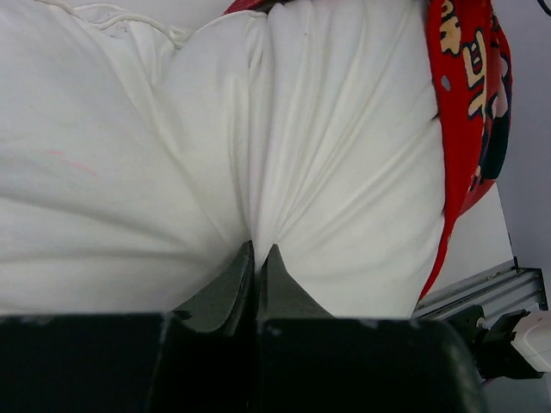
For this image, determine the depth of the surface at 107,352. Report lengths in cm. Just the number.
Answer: 3.2
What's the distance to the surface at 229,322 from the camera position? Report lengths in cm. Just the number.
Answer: 7.0
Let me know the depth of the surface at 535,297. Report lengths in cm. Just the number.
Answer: 71.9
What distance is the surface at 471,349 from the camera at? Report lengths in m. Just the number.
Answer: 0.518
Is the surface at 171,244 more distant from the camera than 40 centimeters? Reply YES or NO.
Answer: NO
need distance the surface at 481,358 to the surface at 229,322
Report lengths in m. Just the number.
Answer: 0.572
